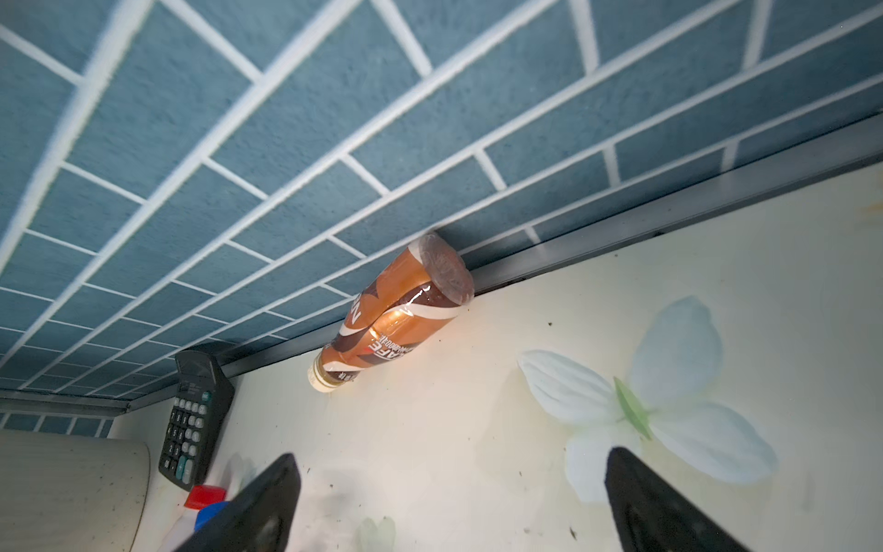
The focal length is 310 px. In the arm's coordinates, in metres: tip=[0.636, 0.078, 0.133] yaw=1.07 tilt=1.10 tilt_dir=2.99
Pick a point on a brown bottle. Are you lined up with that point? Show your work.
Brown bottle: at (397, 315)
Spot straight below the gripper: (555, 472)
Error right in the image ≈ -0.073 m
Error up in the image ≈ 0.088 m
Image right, in the arm's axes = (cos(yaw), sin(yaw)) = (cos(1.07), sin(1.07)) = (0.480, 0.877)
Image up, in the arm's axes = (-sin(yaw), cos(yaw)) = (-0.877, 0.480)
Move = error right · image right + error up · image up = -0.073 · (0.480, 0.877) + 0.088 · (-0.877, 0.480) = (-0.112, -0.022) m
Target = tip + move = (0.636, 0.078) + (-0.112, -0.022) = (0.524, 0.056) m
Distance to move = √((-0.112)² + (-0.022)²) = 0.114 m
Lined up (within 0.02 m)? 0.114 ≥ 0.02, so no
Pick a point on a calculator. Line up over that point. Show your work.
Calculator: at (196, 415)
Spot straight below the gripper: (555, 472)
Error right in the image ≈ -0.424 m
Error up in the image ≈ 0.065 m
Image right, in the arm's axes = (cos(yaw), sin(yaw)) = (cos(1.07), sin(1.07)) = (0.480, 0.877)
Image up, in the arm's axes = (-sin(yaw), cos(yaw)) = (-0.877, 0.480)
Move = error right · image right + error up · image up = -0.424 · (0.480, 0.877) + 0.065 · (-0.877, 0.480) = (-0.261, -0.341) m
Target = tip + move = (0.636, 0.078) + (-0.261, -0.341) = (0.375, -0.263) m
Distance to move = √((-0.261)² + (-0.341)²) = 0.429 m
Lined up before moving (within 0.02 m)? 0.429 ≥ 0.02, so no
